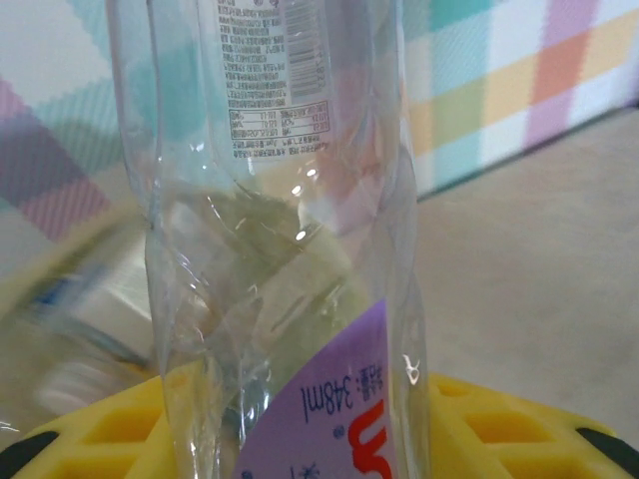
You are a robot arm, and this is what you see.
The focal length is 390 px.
Q1. How far is it from the point at (513, 351) over to the point at (615, 97)?
(a) 21 cm
(b) 33 cm
(c) 52 cm
(d) 84 cm
A1. c

Q2. Less than 70 cm from the camera: is that where the point at (513, 351) is?
(a) Yes
(b) No
A2. a

Q3. Say which is more distant from the camera: the point at (119, 389) or the point at (560, 172).
(a) the point at (119, 389)
(b) the point at (560, 172)
A3. b

